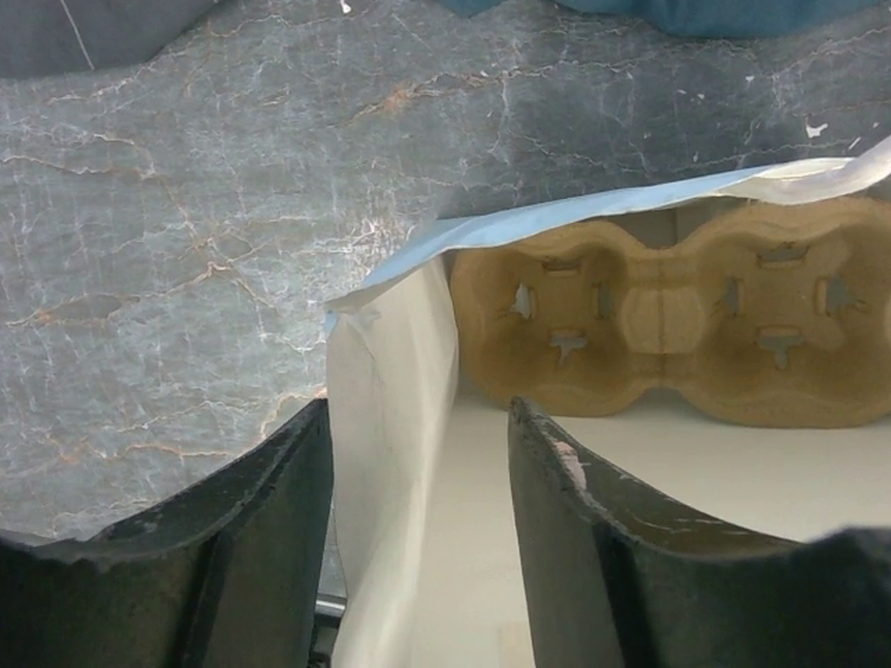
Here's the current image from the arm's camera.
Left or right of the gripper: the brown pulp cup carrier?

Right

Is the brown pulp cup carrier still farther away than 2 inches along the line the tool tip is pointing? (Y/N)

Y

